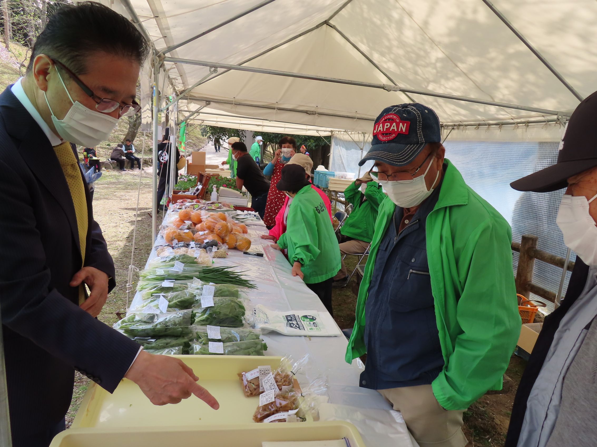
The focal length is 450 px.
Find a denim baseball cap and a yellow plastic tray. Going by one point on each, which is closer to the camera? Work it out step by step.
Denim baseball cap: at (403, 133), depth ≈ 99.5 cm
Yellow plastic tray: at (181, 412), depth ≈ 88.1 cm
Comparison: 88.1 < 99.5
Closer: yellow plastic tray
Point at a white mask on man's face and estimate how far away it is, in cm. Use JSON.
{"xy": [82, 123], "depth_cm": 77.6}
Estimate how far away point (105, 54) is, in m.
0.738
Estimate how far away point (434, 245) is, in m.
0.942
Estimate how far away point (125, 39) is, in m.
0.749
